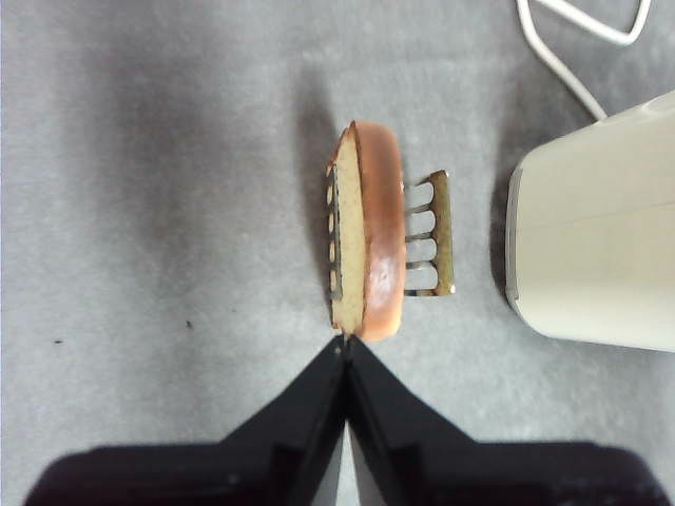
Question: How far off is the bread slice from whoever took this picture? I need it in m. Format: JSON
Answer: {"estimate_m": 0.198}

